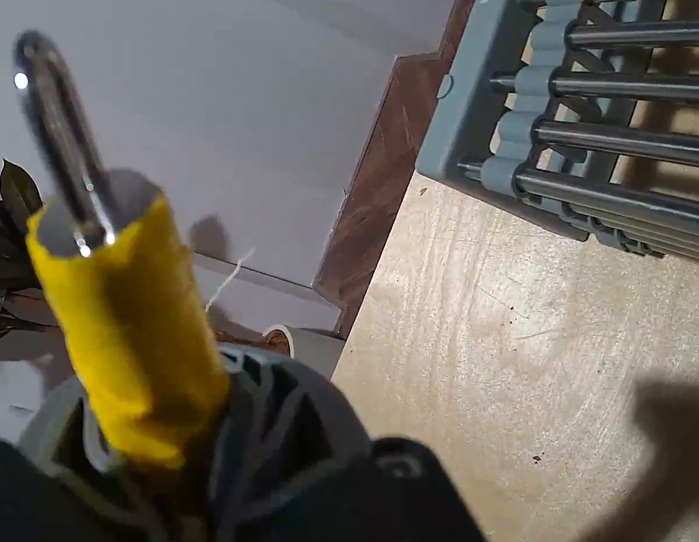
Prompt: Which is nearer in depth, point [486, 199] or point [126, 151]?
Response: point [486, 199]

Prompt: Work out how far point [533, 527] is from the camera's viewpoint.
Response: 249 millimeters

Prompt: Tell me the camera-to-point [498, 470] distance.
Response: 271 millimeters

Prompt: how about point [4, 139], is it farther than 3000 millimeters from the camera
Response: no

